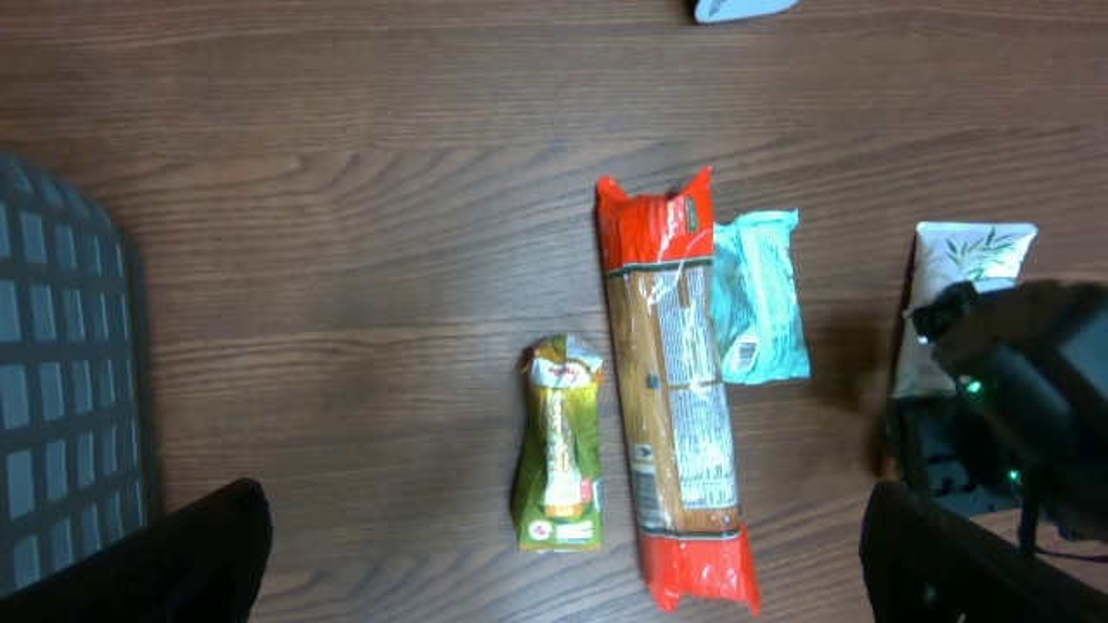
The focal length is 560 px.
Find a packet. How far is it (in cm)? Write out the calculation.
Location: (655, 227)
Endpoints: (622, 402), (724, 390)
Apparent span = √((724 − 622)² + (402 − 390)²) = 103 px
Real span ≈ 6.9 cm
Distance from the camera = focal length × real span ÷ apparent span = 560 × 6.9 ÷ 103 = 37.5 cm
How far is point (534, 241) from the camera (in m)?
0.409
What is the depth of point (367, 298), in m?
0.392
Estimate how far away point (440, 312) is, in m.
0.398
